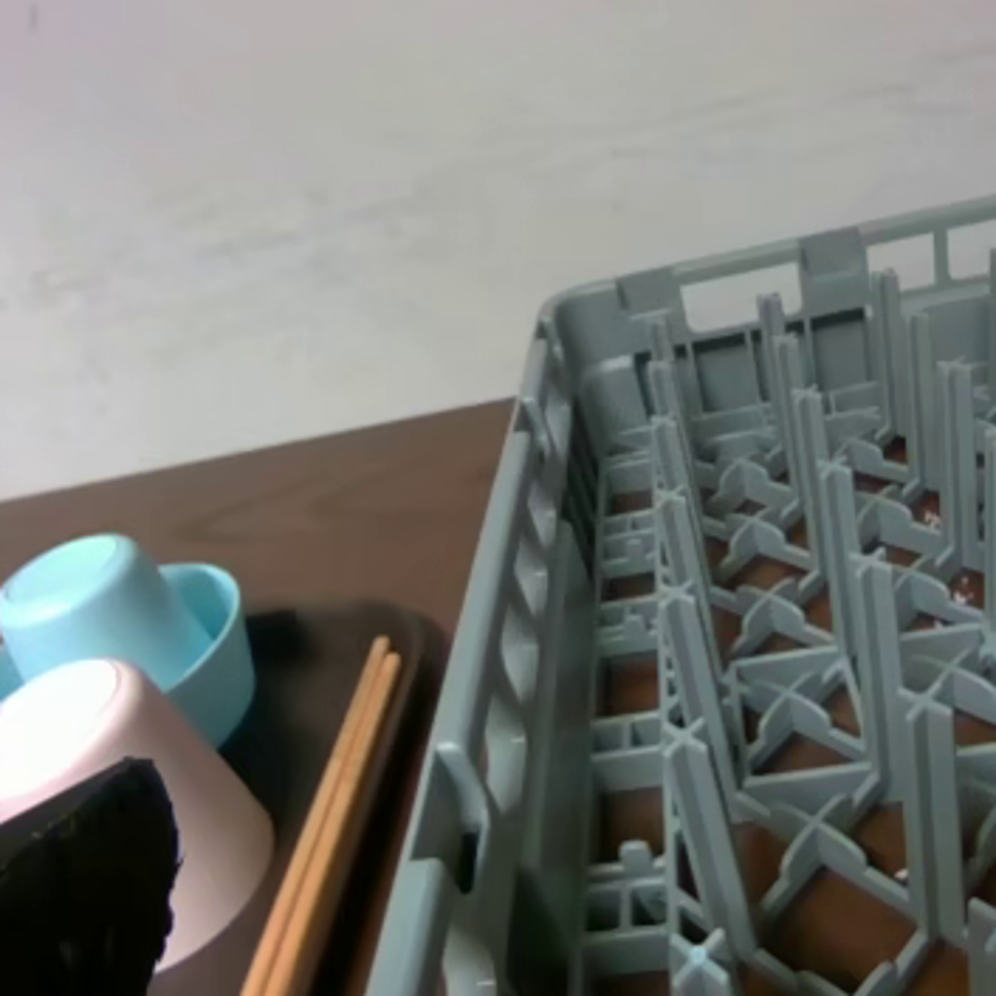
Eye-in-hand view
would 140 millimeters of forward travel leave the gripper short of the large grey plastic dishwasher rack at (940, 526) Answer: Yes
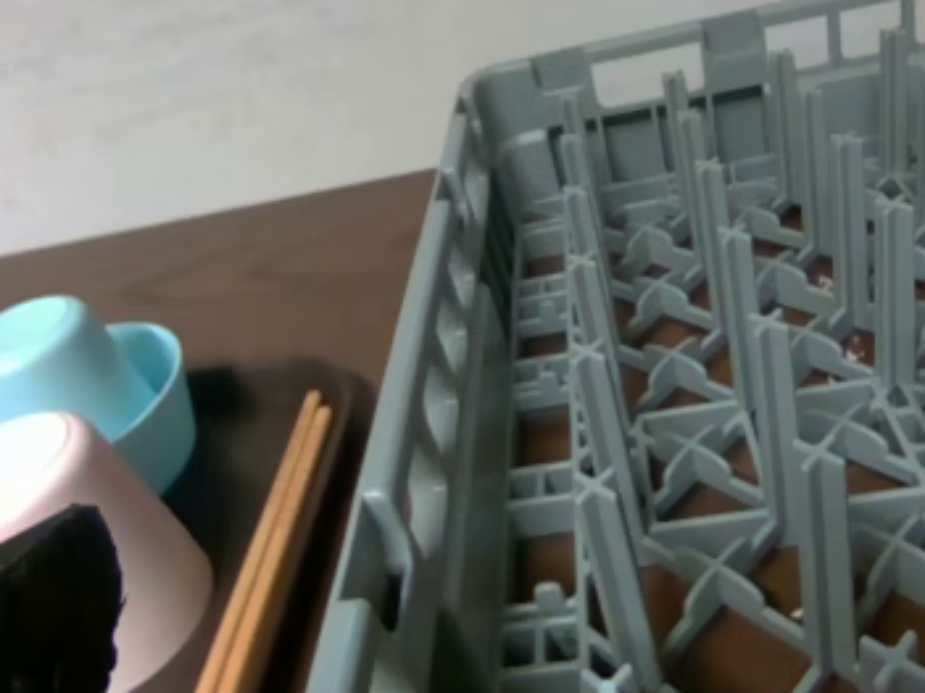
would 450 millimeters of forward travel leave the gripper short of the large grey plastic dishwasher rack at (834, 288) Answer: No
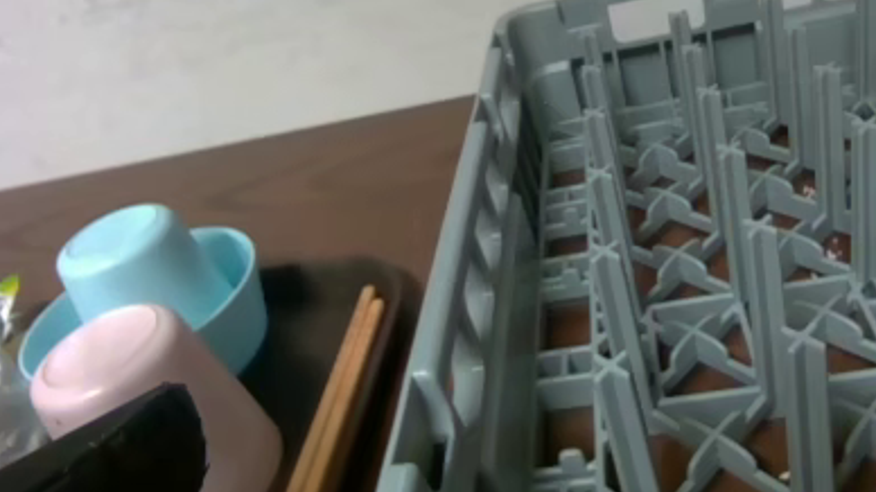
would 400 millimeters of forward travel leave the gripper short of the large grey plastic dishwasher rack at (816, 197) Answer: No
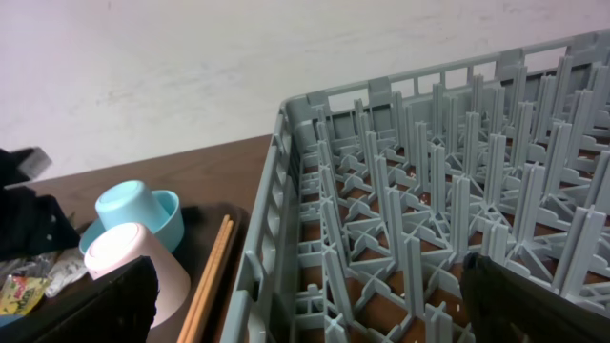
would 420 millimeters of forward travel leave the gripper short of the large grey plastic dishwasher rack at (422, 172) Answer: No
